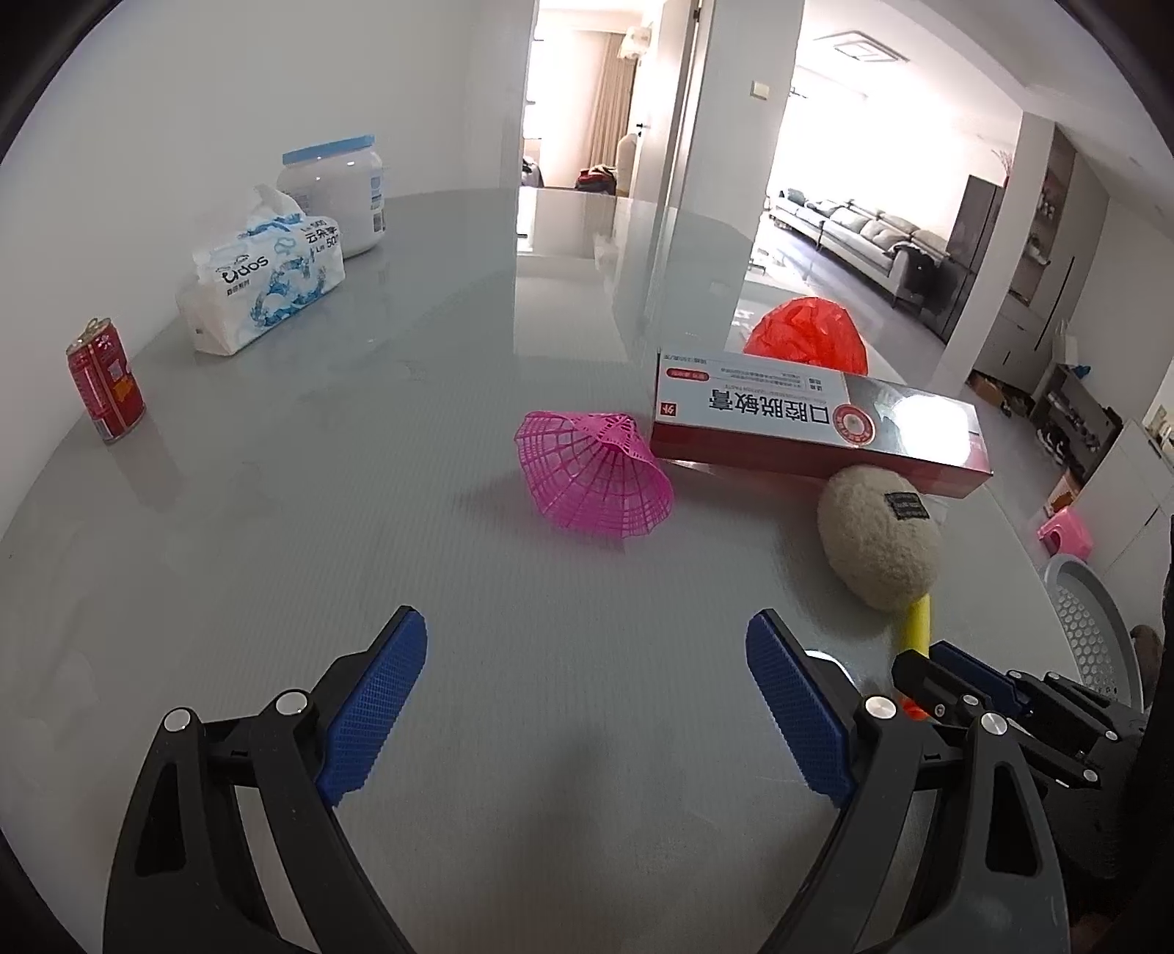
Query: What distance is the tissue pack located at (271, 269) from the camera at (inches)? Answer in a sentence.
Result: Seen from the camera, the tissue pack located at (271, 269) lies at a depth of 11.1in.
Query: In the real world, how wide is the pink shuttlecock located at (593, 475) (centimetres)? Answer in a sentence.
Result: Edge to edge, the pink shuttlecock located at (593, 475) spans 6.3cm.
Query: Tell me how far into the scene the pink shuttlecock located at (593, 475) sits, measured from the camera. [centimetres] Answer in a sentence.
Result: Looking through the camera, the pink shuttlecock located at (593, 475) is about 21.0cm away.
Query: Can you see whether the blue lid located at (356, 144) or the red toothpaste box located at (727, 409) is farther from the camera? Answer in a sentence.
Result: Of the blue lid located at (356, 144) and the red toothpaste box located at (727, 409), the more distant from the viewpoint is the blue lid.
